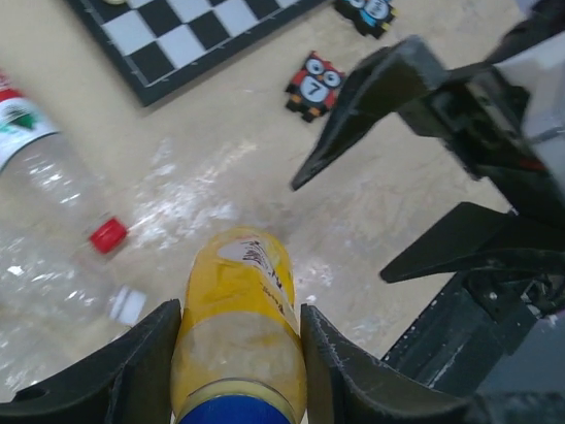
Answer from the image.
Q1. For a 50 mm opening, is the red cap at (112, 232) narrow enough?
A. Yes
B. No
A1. A.

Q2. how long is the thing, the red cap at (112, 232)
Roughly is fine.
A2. 31 mm

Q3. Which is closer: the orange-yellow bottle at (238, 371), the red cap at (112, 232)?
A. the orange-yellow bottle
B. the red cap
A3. A.

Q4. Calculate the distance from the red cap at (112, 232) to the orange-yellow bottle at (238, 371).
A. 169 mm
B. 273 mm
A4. B.

